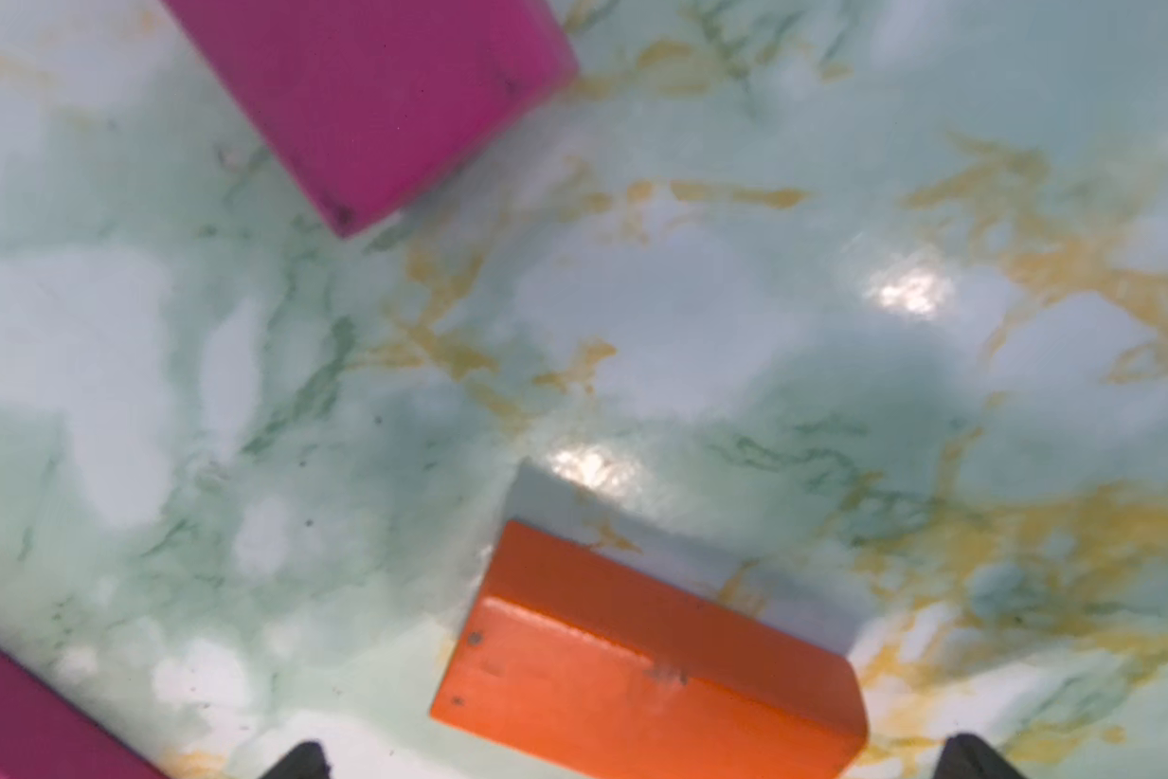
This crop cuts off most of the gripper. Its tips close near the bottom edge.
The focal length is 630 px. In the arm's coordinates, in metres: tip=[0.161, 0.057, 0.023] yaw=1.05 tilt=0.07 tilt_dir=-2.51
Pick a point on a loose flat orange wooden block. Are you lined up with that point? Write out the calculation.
Loose flat orange wooden block: pixel (655, 677)
Spot straight below the gripper: (621, 756)
Gap right in the picture ≈ 0.005 m
Gap up in the picture ≈ 0.017 m
Picture right, in the arm's axes = (cos(yaw), sin(yaw)) = (cos(1.05), sin(1.05)) = (0.498, 0.867)
Picture up, in the arm's axes = (-sin(yaw), cos(yaw)) = (-0.867, 0.498)
Move = gap right × picture right + gap up × picture up = 0.005 × (0.498, 0.867) + 0.017 × (-0.867, 0.498) = (-0.012, 0.013) m
Goal = tip + move = (0.161, 0.057) + (-0.012, 0.013) = (0.149, 0.070) m
Distance to move = √((-0.012)² + 0.013²) = 0.018 m
Lined up (within 0.02 m)? 0.018 < 0.02, so yes
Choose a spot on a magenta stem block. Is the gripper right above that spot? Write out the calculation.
Magenta stem block: pixel (342, 15)
Spot straight below the gripper: (621, 756)
Gap right in the picture ≈ -0.026 m
Gap up in the picture ≈ 0.092 m
Picture right, in the arm's axes = (cos(yaw), sin(yaw)) = (cos(1.05), sin(1.05)) = (0.498, 0.867)
Picture up, in the arm's axes = (-sin(yaw), cos(yaw)) = (-0.867, 0.498)
Move = gap right × picture right + gap up × picture up = -0.026 × (0.498, 0.867) + 0.092 × (-0.867, 0.498) = (-0.093, 0.023) m
Goal = tip + move = (0.161, 0.057) + (-0.093, 0.023) = (0.068, 0.080) m
Distance to move = √((-0.093)² + 0.023²) = 0.096 m
Lined up (within 0.02 m)? 0.096 ≥ 0.02, so no
